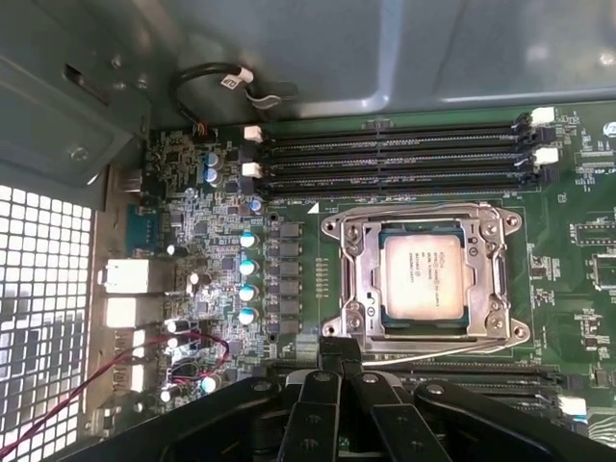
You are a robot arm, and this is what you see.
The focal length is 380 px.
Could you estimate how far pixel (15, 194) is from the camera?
149mm
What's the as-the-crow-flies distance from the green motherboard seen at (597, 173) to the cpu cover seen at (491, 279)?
78mm
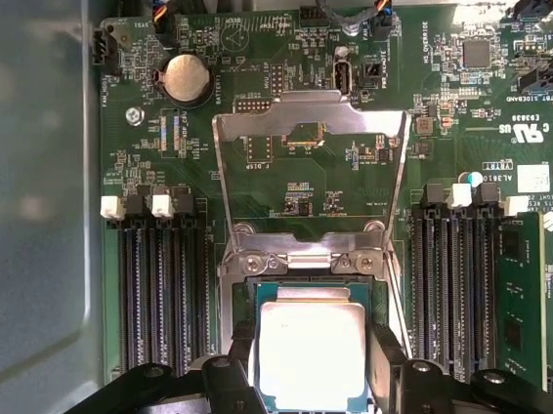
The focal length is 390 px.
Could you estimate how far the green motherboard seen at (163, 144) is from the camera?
167mm
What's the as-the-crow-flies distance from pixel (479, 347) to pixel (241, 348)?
99mm
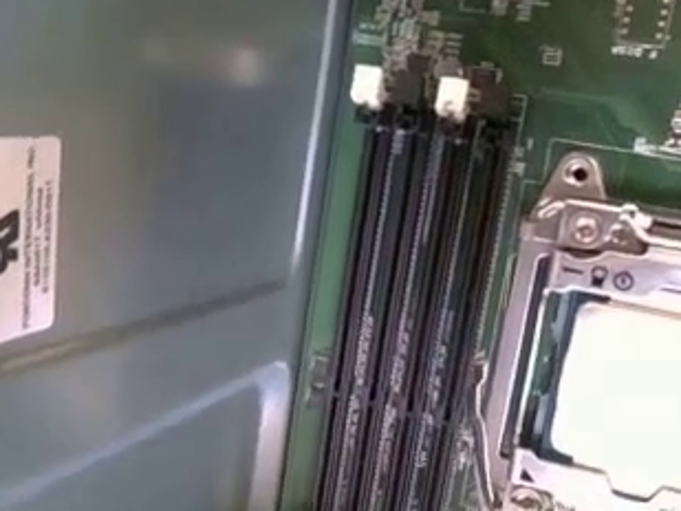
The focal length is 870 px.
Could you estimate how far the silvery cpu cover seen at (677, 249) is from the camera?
196mm
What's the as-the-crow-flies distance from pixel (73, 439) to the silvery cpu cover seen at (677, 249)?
135mm
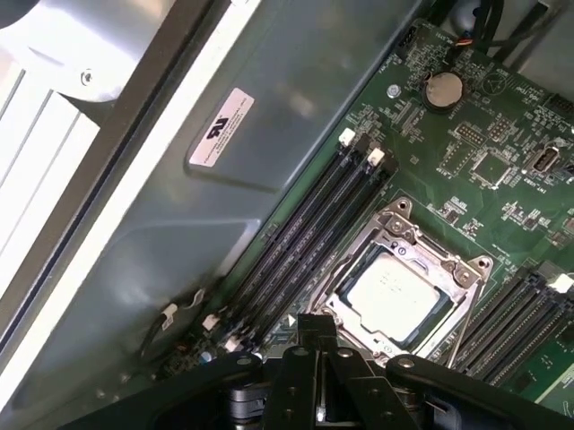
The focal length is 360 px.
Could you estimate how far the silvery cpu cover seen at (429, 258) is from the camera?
203mm
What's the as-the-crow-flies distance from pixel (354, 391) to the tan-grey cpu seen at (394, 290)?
124mm
